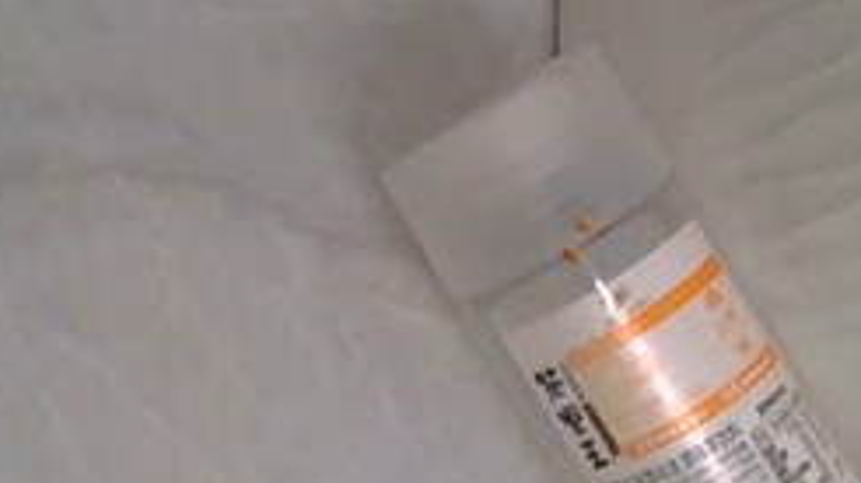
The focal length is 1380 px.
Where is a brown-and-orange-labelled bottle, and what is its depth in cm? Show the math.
Position in the image: (635, 337)
Edge pixels: (580, 472), (778, 347)
Span in the image = sqrt((778 - 580)^2 + (472 - 347)^2) = 234 px
Physical span ≈ 5.0 cm
Distance from the camera = focal length * physical span / span in the image = 1380 * 5.0 / 234 = 29.5 cm
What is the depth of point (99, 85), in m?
0.302
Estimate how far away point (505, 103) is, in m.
0.294
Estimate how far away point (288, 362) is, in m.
0.303
